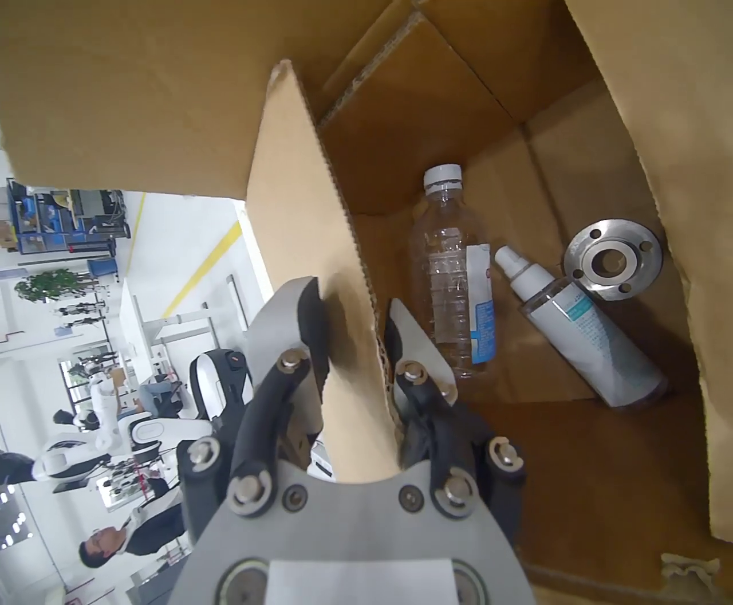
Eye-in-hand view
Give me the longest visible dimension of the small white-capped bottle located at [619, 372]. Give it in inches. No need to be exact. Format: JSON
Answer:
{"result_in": 5}
